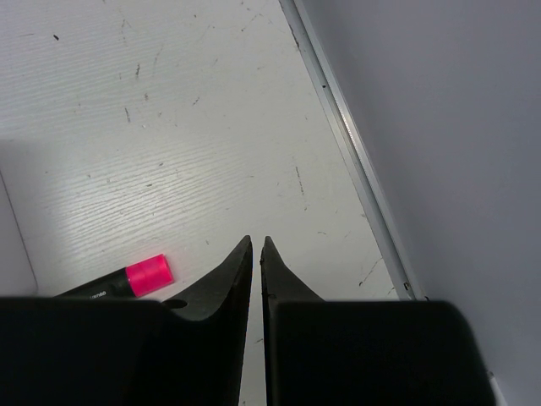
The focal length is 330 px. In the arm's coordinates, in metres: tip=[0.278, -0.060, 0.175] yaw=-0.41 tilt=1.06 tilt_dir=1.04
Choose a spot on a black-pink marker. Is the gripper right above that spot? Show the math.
Black-pink marker: pixel (138, 279)
Where the gripper would land: (228, 253)
Offset right in the image ≈ -0.075 m
Offset up in the image ≈ -0.023 m
Image right, in the arm's axes = (cos(yaw), sin(yaw)) = (cos(-0.41), sin(-0.41)) = (0.917, -0.399)
Image up, in the arm's axes = (-sin(yaw), cos(yaw)) = (0.399, 0.917)
Move = offset right × image right + offset up × image up = -0.075 × (0.917, -0.399) + (-0.023) × (0.399, 0.917) = (-0.078, 0.009) m
New position = tip + move = (0.278, -0.060) + (-0.078, 0.009) = (0.200, -0.051) m
Length of the move = √((-0.078)² + 0.009²) = 0.079 m
Lined up (within 0.02 m)? 0.079 ≥ 0.02, so no
